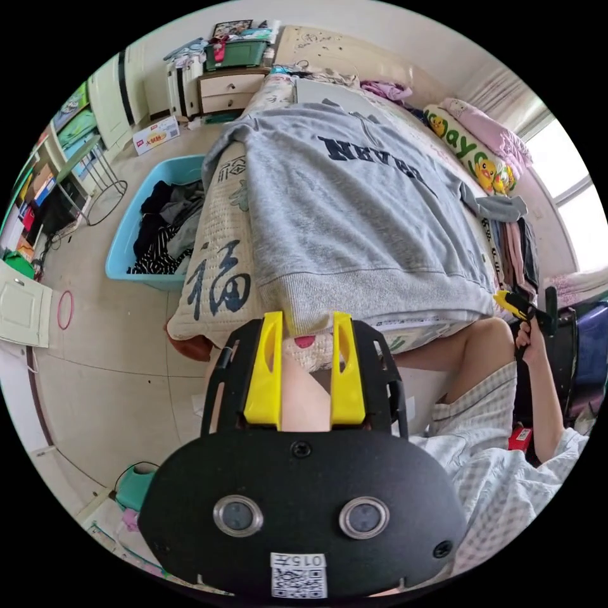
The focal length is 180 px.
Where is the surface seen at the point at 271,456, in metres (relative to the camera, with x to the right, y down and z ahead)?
(-0.011, 0.045, 0.043)

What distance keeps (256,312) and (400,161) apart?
1.781 feet

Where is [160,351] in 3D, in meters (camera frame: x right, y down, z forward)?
(-0.604, 0.175, 0.574)

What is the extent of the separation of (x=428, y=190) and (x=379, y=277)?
1.185ft

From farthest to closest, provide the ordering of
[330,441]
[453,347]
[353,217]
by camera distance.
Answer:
[453,347] > [353,217] > [330,441]

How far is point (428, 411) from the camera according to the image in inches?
31.66

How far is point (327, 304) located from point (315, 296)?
1.6cm

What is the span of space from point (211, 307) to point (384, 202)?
1.015 feet

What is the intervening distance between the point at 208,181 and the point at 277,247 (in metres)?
0.340

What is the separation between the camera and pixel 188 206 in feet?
1.661

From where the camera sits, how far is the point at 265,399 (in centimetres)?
6.6

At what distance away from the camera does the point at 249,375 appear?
7.6 cm

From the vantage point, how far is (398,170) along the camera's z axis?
0.327 m

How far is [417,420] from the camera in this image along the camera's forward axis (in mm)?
780

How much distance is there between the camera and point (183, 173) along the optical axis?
1.682ft

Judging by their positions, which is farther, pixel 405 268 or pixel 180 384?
pixel 180 384

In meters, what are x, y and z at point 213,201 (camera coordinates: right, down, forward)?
(-0.154, -0.179, 0.237)

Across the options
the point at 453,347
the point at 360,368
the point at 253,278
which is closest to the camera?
the point at 360,368

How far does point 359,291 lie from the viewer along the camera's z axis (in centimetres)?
20.8

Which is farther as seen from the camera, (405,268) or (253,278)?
(405,268)

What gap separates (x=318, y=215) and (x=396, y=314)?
0.178 m

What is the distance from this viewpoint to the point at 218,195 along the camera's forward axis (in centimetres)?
23.9

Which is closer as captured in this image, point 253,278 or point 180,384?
point 253,278
